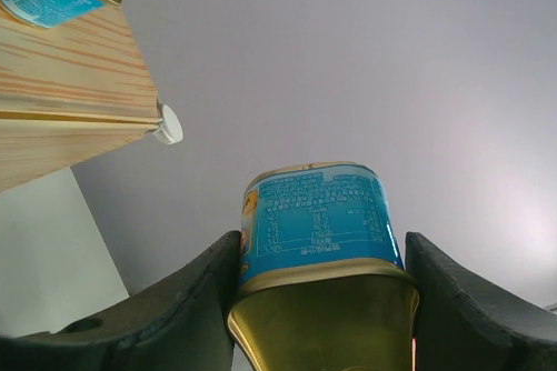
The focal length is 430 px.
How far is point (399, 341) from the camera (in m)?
0.135
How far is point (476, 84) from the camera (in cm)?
79.4
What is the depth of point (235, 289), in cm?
12.1
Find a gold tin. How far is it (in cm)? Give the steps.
Location: (321, 329)
Endpoints: (238, 294), (417, 294)
Size in pixels = 417 − 238 = 179 px
Real size ≈ 4.9 cm
Distance = focal length × real size ÷ size in pixels = 430 × 4.9 ÷ 179 = 11.8 cm
